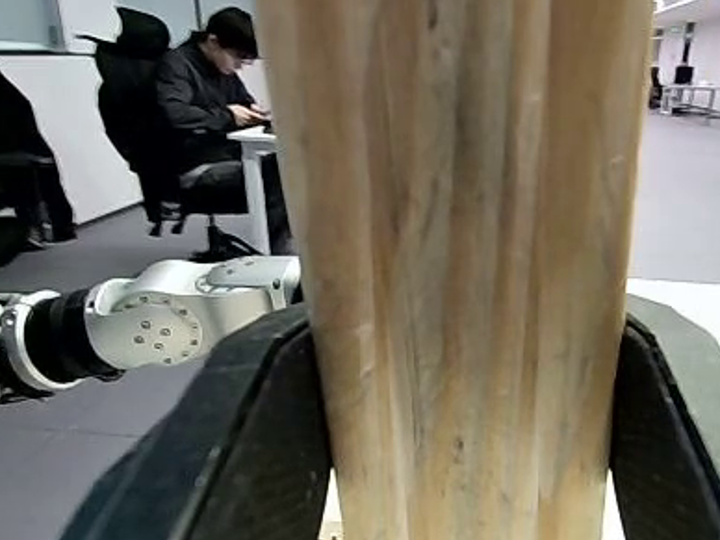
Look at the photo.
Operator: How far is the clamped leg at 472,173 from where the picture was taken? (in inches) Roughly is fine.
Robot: About 3 in from the camera.
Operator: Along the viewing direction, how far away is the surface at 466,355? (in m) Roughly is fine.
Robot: 0.08 m, roughly.
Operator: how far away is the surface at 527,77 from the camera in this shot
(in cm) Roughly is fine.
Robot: Around 6 cm.
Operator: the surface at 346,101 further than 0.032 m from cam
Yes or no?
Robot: Yes
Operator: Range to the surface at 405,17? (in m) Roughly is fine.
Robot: Somewhere near 0.07 m.
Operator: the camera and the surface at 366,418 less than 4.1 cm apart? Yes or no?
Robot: No
